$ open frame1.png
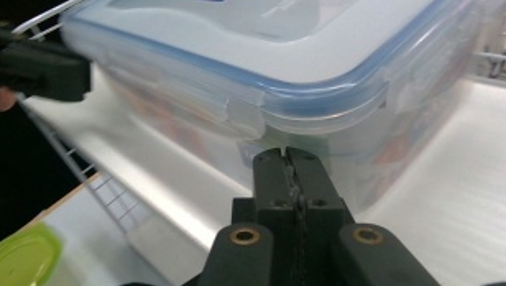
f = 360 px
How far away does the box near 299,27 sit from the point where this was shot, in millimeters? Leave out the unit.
104
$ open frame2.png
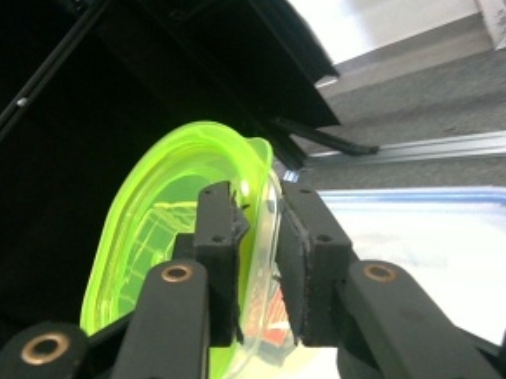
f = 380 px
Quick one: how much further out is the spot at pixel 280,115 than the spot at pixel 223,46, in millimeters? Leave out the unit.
244
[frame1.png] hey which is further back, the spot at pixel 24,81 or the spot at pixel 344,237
spot at pixel 24,81
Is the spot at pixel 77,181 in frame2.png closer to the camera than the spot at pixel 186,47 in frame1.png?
no
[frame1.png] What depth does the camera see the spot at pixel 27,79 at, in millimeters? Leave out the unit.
195
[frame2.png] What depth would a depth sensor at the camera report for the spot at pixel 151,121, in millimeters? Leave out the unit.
1375
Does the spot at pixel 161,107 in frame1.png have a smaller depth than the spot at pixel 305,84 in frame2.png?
yes
